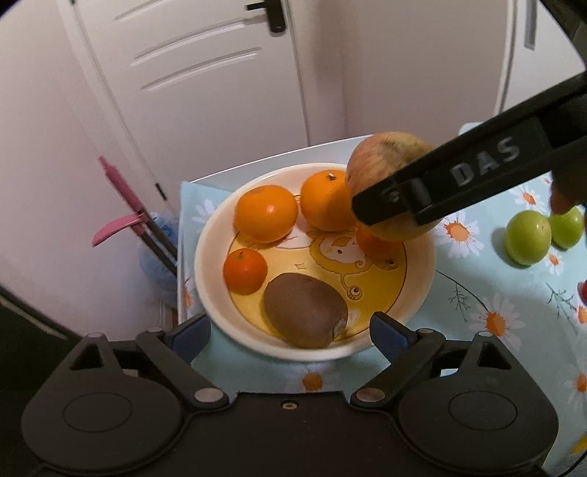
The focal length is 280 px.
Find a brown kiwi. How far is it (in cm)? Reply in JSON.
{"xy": [304, 308], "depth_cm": 17.5}
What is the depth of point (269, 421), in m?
0.054
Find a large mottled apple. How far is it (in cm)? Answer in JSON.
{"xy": [384, 153], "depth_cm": 13.8}
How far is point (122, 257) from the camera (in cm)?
85.7
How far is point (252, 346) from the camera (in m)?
0.173
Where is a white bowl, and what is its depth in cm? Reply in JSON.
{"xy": [217, 237], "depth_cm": 24.9}
